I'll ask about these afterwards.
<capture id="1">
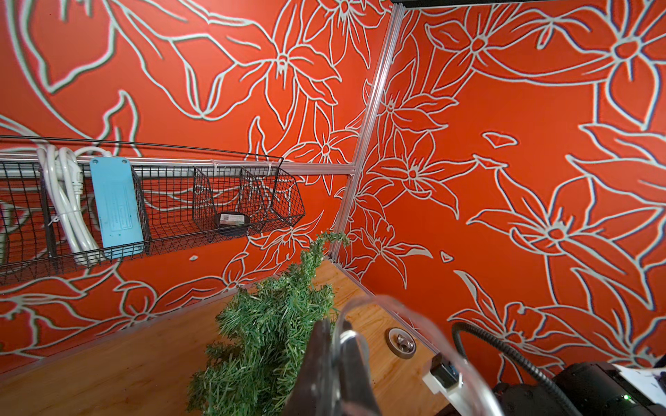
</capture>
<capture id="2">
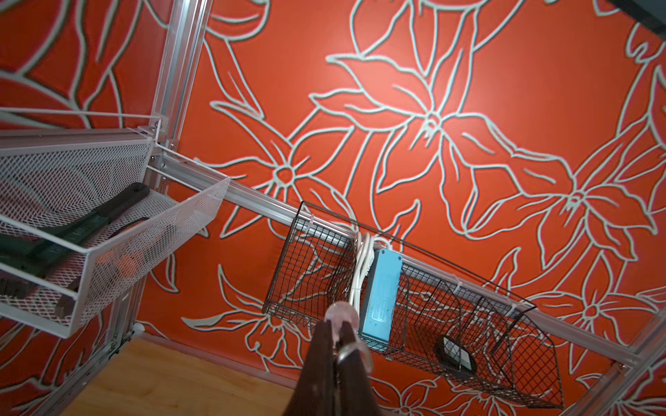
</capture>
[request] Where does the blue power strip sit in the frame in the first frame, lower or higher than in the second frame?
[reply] higher
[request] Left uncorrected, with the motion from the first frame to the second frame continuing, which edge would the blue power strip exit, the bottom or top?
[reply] bottom
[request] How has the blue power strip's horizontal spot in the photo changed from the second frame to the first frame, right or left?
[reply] left
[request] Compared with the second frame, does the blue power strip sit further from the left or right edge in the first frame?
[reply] right
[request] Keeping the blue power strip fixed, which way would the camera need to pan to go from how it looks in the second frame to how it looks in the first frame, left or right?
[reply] right
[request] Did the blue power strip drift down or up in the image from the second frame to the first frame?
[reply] up
